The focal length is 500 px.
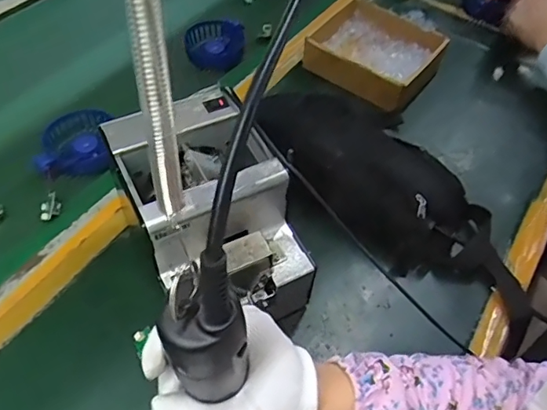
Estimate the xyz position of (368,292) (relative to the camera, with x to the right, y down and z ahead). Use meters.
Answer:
(0.095, 0.087, 0.499)

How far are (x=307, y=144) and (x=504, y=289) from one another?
0.244 m

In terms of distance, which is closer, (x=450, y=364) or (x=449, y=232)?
(x=450, y=364)

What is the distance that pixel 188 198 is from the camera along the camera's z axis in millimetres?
380

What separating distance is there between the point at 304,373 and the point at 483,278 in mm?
271

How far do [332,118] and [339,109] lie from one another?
0.031 meters

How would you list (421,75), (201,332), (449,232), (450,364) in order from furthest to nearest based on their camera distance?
1. (421,75)
2. (449,232)
3. (450,364)
4. (201,332)

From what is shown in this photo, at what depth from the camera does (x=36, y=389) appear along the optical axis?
0.433 m

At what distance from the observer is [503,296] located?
49.1 cm

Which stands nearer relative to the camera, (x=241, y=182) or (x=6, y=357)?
(x=241, y=182)

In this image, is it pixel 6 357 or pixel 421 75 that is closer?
pixel 6 357

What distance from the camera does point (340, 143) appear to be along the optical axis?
516 millimetres

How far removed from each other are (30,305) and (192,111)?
24.1cm

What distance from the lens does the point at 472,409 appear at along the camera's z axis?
1.157ft

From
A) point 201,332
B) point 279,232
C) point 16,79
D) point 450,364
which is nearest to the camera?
point 201,332

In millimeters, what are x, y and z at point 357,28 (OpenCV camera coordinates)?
(113, -238, 668)

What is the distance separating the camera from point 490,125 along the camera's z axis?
59.6 centimetres

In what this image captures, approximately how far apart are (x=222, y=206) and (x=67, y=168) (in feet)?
1.421

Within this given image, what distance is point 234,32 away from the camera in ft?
2.257

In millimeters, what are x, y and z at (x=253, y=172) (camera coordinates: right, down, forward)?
(-16, -26, 398)

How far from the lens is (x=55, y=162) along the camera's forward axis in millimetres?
556

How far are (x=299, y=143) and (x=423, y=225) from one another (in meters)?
0.153

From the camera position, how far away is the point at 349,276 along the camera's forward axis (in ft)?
1.664
